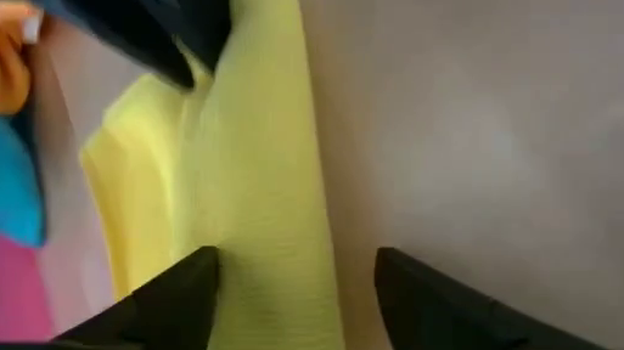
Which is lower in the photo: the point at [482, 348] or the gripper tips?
In the photo, the point at [482, 348] appears lower than the gripper tips.
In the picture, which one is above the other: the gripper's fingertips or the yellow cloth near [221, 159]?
The yellow cloth near [221, 159] appears above the gripper's fingertips in the picture.
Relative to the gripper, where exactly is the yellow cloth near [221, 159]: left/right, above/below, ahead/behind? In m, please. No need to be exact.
0.02 metres to the left, 0.03 metres up and 0.02 metres forward to reach the yellow cloth near [221, 159].
